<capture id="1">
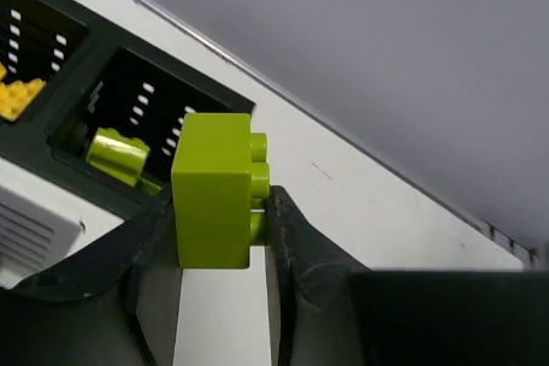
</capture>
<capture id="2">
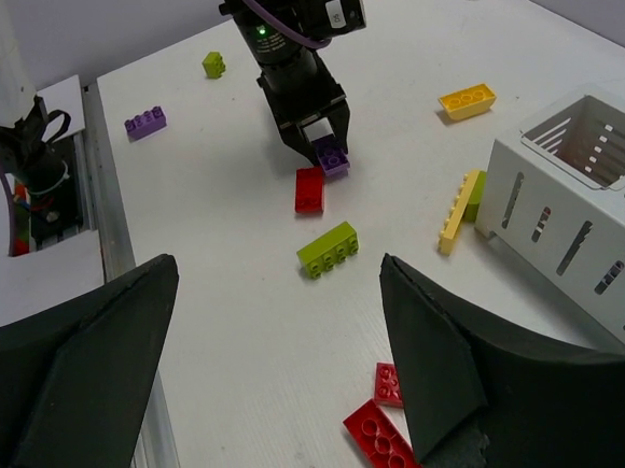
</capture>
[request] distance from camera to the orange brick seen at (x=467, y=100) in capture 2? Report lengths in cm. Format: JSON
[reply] {"result_cm": 53.7}
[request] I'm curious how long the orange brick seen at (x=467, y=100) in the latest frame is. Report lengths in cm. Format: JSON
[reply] {"result_cm": 7.1}
